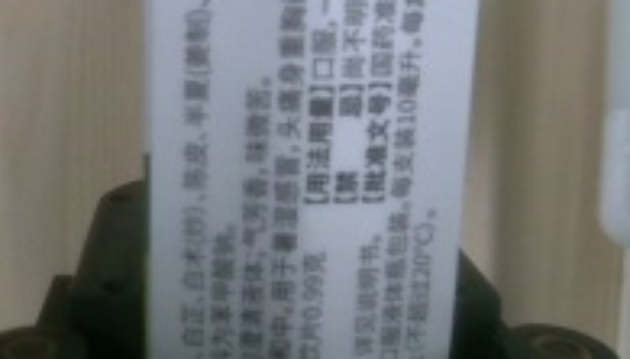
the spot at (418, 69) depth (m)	0.067
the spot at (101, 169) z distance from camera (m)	0.173
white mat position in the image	Not in this picture
